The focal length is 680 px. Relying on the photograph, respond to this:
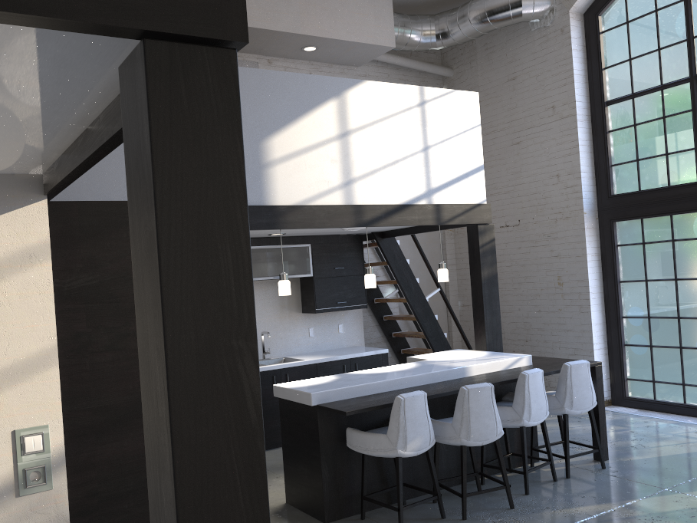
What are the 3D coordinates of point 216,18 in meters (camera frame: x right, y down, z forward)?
(-0.22, -0.40, 1.12)

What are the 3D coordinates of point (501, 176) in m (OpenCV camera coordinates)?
(2.06, -1.14, 9.24)

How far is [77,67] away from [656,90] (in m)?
7.52

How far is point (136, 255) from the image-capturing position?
1.16 m

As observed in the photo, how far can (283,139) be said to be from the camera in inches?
219

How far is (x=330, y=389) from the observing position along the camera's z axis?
502 cm

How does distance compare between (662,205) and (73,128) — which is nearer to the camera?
(73,128)

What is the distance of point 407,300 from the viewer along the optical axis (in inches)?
331

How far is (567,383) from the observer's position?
5.63 metres

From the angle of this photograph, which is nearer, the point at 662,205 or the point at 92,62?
the point at 92,62

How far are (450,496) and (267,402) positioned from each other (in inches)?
97.9

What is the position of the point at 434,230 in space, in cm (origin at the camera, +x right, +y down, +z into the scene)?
(93, -34, 739)

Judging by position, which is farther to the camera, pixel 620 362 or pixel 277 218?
pixel 620 362

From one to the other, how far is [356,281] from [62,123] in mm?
6432

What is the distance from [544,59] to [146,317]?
328 inches

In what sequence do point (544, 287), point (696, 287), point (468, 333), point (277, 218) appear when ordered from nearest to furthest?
point (277, 218) → point (696, 287) → point (544, 287) → point (468, 333)

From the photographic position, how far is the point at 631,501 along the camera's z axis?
4.99 meters

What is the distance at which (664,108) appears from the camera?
7.59 metres

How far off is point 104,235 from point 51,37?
170cm

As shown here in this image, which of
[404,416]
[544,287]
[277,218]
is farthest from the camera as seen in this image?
[544,287]

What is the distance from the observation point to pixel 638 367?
801 centimetres

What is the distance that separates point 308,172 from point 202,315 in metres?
4.64

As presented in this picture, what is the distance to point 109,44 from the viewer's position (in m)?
1.33
